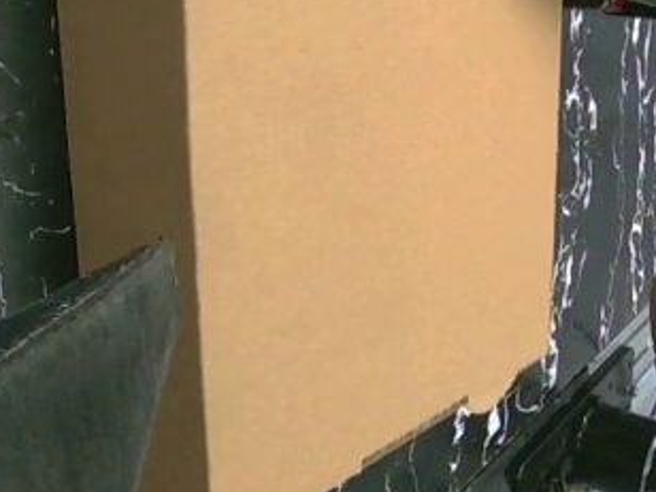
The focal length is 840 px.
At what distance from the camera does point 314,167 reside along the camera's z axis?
9.67 inches

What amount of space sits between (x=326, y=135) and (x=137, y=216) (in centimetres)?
5.8

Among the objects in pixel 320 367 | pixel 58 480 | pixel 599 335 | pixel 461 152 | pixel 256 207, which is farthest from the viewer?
pixel 599 335

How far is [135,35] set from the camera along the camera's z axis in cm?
21.8

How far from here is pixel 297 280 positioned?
250 millimetres

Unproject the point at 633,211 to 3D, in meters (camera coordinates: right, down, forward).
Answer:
(0.243, -0.026, 0.644)

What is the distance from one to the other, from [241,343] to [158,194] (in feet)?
0.157

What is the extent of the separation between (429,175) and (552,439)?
1.161ft

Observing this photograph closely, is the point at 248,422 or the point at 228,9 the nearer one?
the point at 228,9

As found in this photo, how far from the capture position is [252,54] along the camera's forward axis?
8.66 inches

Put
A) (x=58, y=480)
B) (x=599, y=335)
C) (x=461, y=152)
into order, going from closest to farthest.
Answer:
(x=58, y=480) < (x=461, y=152) < (x=599, y=335)

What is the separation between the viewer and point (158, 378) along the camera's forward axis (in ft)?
0.476

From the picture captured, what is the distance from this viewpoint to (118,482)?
127 millimetres

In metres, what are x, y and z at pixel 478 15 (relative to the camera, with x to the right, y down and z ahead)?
(0.053, -0.082, 0.287)

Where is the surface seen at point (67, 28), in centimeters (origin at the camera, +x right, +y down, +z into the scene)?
(-7.3, -6.1, 23.7)

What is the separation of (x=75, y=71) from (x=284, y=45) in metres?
0.060

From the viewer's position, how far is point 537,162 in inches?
13.18

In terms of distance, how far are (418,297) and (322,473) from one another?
0.066 metres

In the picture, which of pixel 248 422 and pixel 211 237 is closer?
pixel 211 237

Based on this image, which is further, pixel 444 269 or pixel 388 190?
pixel 444 269

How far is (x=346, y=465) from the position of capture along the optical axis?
28.4 centimetres

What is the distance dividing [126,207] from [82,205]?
0.066ft

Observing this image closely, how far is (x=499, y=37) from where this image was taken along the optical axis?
0.299 meters
